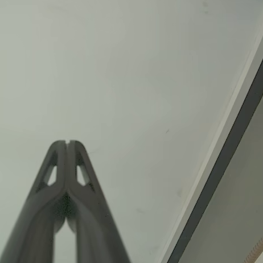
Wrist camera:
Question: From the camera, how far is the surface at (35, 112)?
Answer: 589 millimeters

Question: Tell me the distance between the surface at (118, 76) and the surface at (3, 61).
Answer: 238 millimeters

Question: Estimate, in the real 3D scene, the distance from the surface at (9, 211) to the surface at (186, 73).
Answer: 571 millimeters

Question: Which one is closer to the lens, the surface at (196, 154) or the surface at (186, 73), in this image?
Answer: The surface at (186, 73)

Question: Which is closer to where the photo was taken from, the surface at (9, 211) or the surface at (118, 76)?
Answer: The surface at (118, 76)

